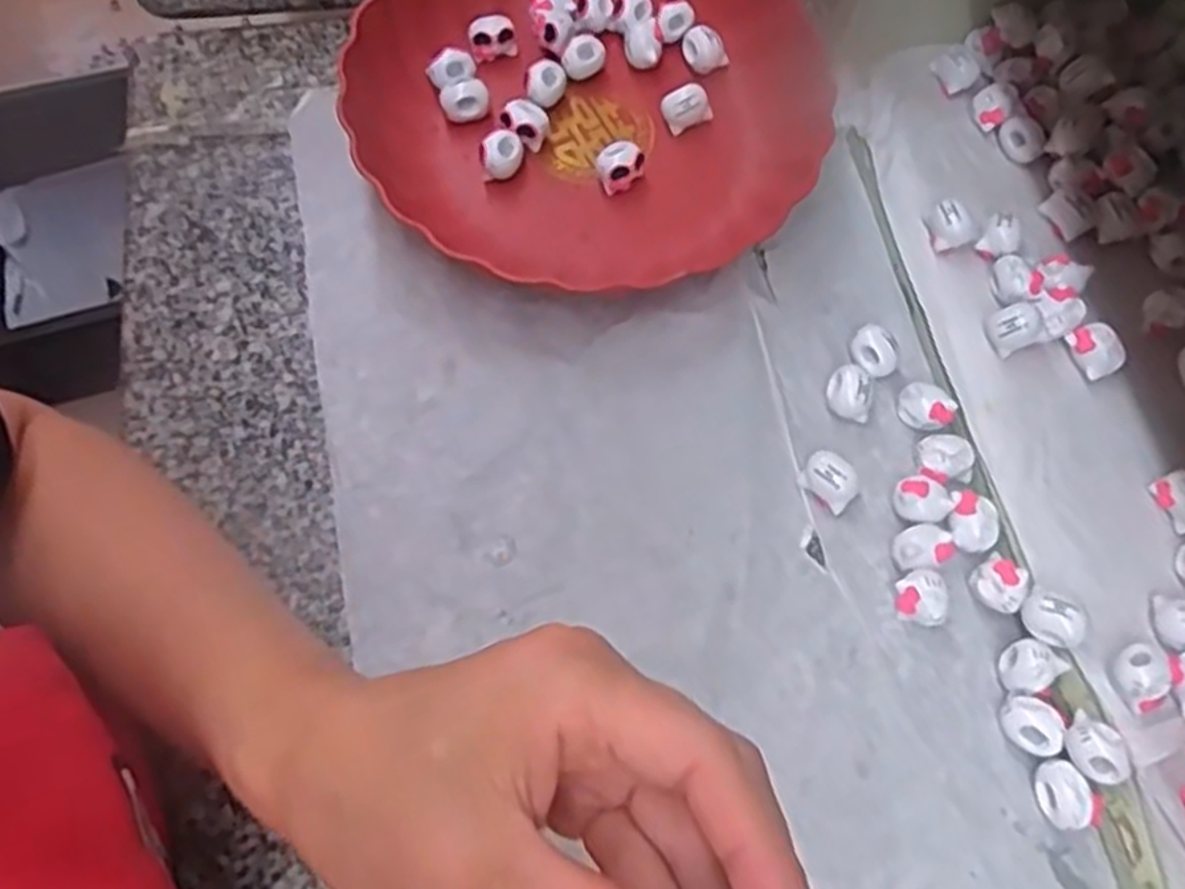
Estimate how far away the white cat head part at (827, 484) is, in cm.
42.4
